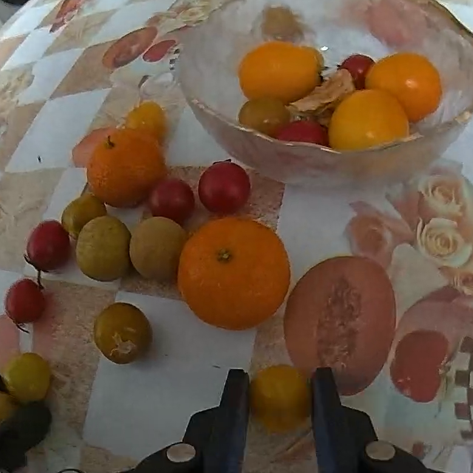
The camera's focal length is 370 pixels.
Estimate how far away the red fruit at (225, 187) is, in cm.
15.2
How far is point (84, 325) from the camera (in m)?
0.15
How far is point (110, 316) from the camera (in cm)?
12.5
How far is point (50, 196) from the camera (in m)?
0.17
